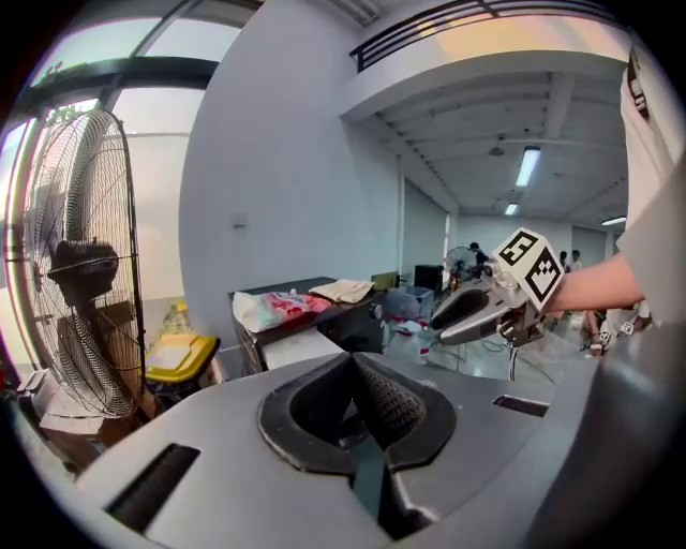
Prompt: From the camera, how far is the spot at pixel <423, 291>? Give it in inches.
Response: I'd say 80.9 in.

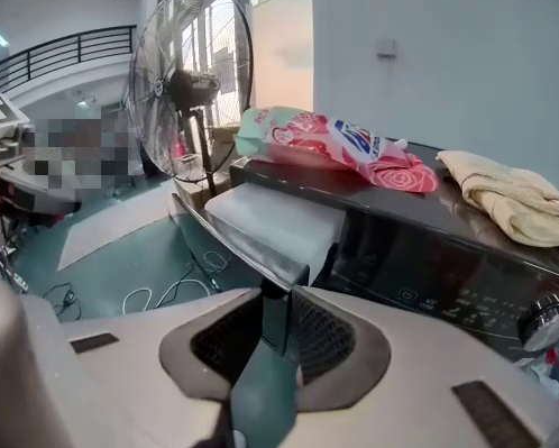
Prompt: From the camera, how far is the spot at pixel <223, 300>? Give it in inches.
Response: I'd say 3.3 in.

